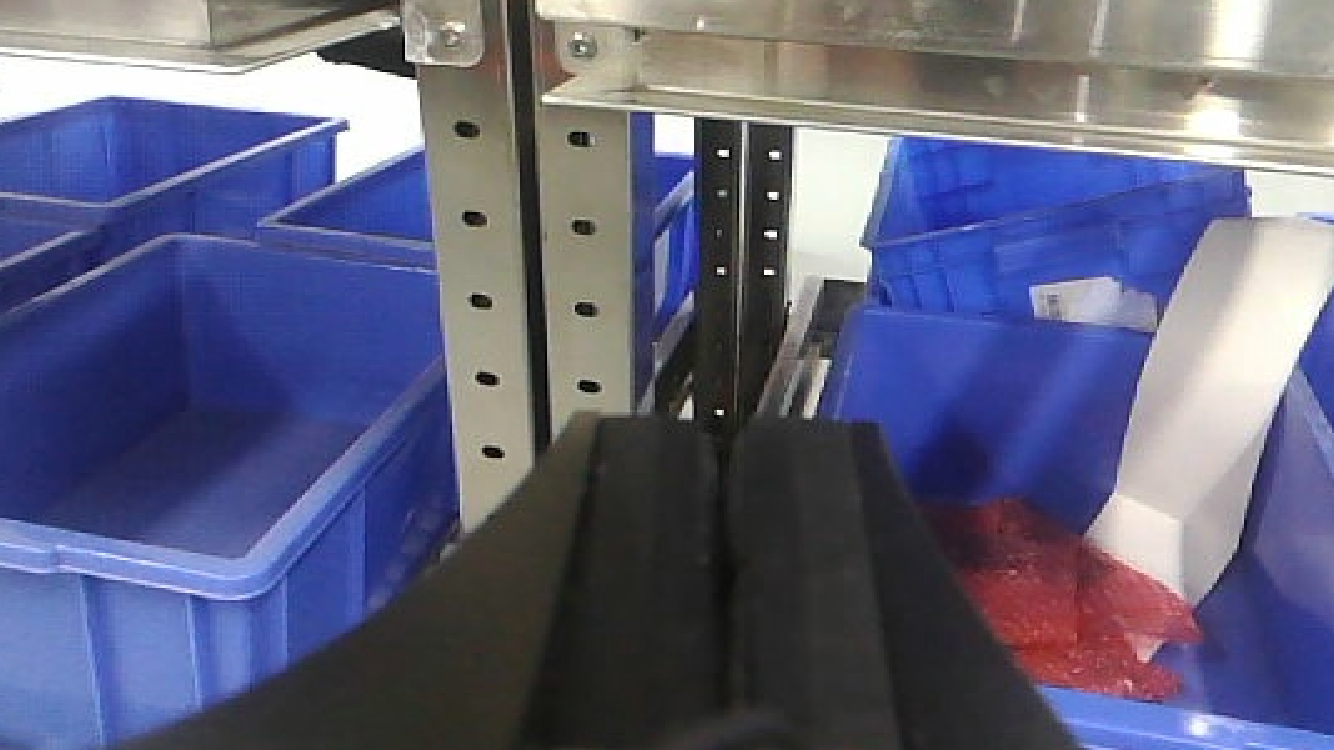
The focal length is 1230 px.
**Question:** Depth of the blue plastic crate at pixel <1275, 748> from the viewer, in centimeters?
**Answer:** ~58.8 cm

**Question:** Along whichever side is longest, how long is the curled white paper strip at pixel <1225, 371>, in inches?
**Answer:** ~10.9 in

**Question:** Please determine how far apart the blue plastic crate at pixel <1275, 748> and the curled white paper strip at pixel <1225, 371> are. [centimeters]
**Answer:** ~35.0 cm

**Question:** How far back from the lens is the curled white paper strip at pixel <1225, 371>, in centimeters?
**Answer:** ~88.8 cm

